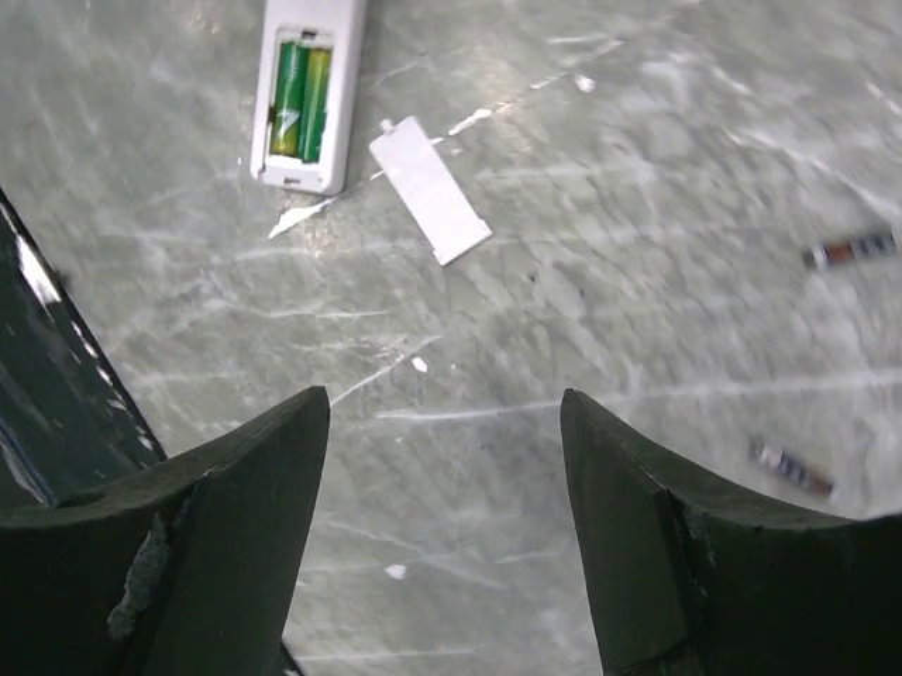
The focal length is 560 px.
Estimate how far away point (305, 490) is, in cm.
12.8
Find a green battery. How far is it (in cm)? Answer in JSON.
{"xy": [292, 55], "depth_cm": 21.9}
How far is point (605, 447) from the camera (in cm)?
10.1
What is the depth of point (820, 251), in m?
0.235
